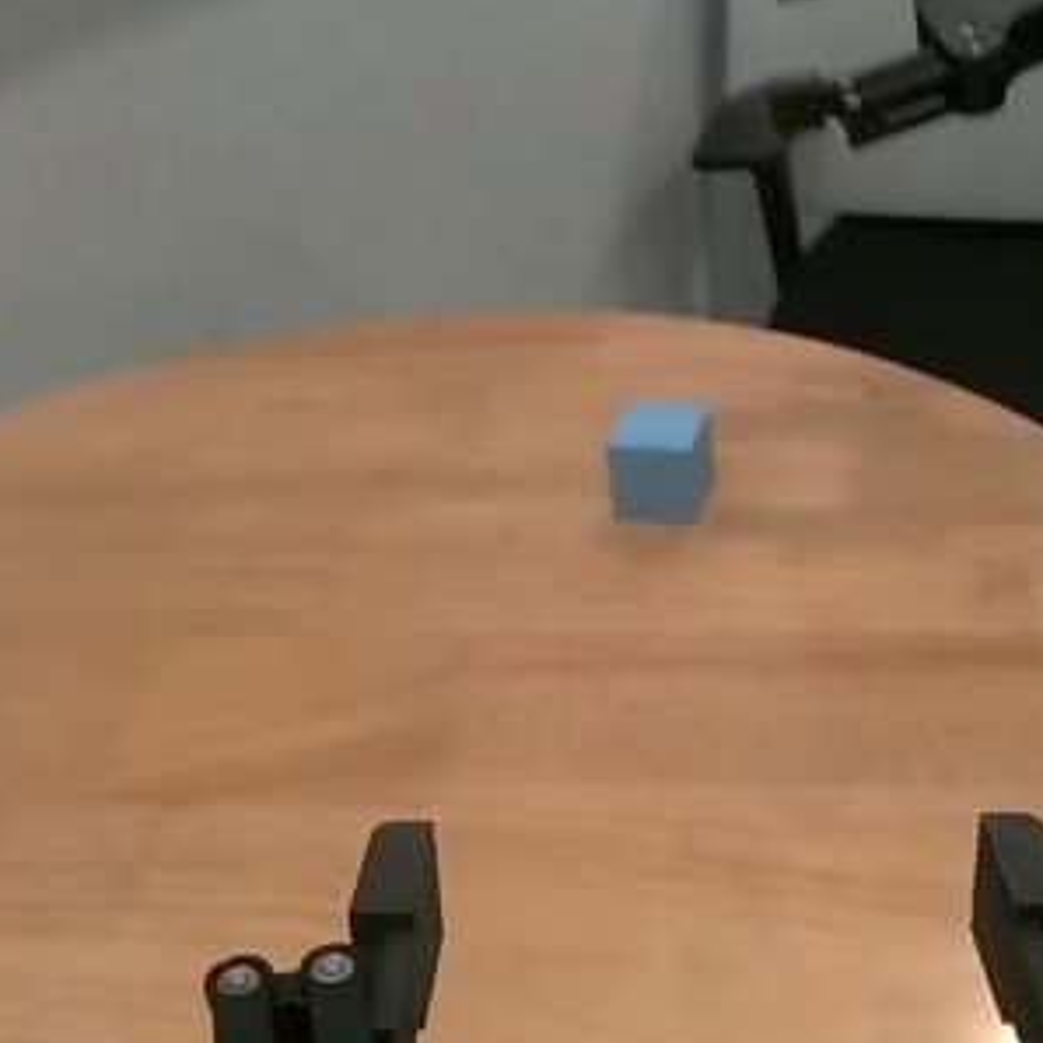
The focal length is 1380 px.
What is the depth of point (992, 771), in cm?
35.8
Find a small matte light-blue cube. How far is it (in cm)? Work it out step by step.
Location: (663, 435)
Opposite edges: (661, 400), (661, 523)
Span in the image = 523 - 400 = 123 px
Actual span ≈ 4.2 cm
Distance from the camera = focal length * actual span / span in the image = 1380 * 4.2 / 123 = 47.1 cm
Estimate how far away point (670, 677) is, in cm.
40.4
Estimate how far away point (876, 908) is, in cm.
32.5
